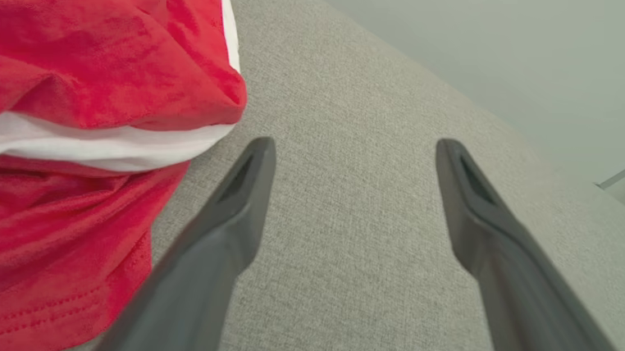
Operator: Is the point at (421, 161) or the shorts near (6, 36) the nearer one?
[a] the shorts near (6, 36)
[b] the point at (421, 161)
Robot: [a]
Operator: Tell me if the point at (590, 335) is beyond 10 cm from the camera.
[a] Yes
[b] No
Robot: [b]
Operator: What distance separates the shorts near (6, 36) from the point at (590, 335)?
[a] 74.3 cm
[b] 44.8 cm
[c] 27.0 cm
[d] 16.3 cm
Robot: [d]
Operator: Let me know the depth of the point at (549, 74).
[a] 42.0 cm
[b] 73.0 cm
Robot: [b]
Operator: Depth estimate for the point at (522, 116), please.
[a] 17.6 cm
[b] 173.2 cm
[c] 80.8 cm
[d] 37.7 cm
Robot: [c]
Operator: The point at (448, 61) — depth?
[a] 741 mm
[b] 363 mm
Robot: [a]
